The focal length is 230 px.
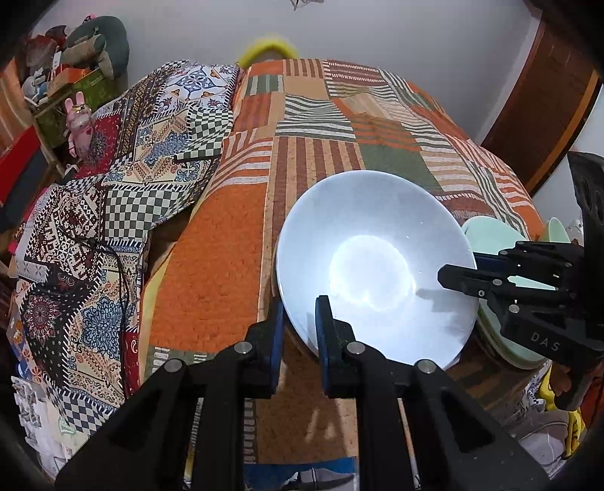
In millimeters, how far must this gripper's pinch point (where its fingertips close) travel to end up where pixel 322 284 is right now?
35

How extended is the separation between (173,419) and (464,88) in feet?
7.704

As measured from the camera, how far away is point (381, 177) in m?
0.165

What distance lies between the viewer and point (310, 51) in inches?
41.78

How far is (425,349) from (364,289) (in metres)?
0.067

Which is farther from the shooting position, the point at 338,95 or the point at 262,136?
the point at 338,95

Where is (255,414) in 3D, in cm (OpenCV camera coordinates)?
(-3.3, 11.8, 12.6)

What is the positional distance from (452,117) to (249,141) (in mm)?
2181

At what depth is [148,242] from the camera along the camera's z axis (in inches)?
9.67

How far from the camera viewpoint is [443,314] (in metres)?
0.148

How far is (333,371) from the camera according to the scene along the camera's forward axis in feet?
0.234

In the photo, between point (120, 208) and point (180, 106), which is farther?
point (180, 106)

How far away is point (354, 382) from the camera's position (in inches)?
2.61

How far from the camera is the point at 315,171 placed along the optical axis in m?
0.276

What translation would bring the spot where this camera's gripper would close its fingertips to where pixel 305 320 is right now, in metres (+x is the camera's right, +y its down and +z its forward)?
(0.001, 0.011, 0.003)

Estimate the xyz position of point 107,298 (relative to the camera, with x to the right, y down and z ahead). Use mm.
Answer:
(-339, 95, 287)

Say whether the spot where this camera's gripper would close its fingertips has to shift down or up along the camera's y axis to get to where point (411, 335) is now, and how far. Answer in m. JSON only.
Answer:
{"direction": "down", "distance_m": 0.033}

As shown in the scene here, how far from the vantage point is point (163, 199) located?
36.0 centimetres

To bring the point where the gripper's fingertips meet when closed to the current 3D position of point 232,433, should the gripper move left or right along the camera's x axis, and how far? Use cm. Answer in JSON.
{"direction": "left", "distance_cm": 1.8}

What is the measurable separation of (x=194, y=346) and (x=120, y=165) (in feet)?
1.800

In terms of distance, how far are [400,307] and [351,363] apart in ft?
0.364

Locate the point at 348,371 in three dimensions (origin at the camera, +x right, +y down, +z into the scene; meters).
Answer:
(0.016, 0.044, 0.071)

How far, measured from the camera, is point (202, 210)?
0.797ft

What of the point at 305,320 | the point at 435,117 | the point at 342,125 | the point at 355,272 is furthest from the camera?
the point at 435,117

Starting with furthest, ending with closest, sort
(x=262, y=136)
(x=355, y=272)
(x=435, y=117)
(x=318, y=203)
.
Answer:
1. (x=435, y=117)
2. (x=262, y=136)
3. (x=355, y=272)
4. (x=318, y=203)
